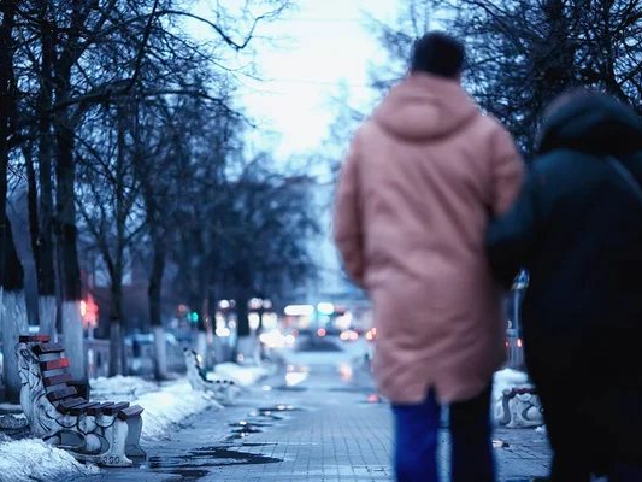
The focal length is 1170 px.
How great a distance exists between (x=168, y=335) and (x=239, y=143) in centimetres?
4415

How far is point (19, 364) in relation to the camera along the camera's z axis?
11096mm

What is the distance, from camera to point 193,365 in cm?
2503

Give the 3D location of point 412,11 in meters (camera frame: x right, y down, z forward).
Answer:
(1.81, -4.54, 23.06)

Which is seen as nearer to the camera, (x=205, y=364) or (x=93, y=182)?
(x=93, y=182)

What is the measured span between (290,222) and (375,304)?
4924cm

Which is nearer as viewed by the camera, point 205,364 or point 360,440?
point 360,440

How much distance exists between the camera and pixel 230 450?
12.9 metres

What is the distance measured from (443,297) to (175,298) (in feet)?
174

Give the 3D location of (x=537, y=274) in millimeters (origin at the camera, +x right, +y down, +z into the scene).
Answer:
(790, 121, 4250)

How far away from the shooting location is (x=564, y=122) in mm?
4469

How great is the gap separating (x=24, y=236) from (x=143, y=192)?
64.0 feet

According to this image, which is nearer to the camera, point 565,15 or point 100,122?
point 565,15

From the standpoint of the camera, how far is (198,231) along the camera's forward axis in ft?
137

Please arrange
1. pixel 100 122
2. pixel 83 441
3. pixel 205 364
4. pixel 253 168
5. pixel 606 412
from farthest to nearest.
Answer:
pixel 253 168, pixel 205 364, pixel 100 122, pixel 83 441, pixel 606 412

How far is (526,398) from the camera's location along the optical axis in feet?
53.1

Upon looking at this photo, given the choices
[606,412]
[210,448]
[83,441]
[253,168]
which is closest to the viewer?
[606,412]

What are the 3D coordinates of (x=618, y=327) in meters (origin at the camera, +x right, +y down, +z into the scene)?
(1.05, 0.30, 4.11)

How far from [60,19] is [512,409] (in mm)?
7996

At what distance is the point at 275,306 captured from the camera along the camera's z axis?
63.0m

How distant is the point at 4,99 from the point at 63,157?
342cm

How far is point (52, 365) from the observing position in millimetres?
11457

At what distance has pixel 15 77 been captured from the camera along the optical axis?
15.5 metres
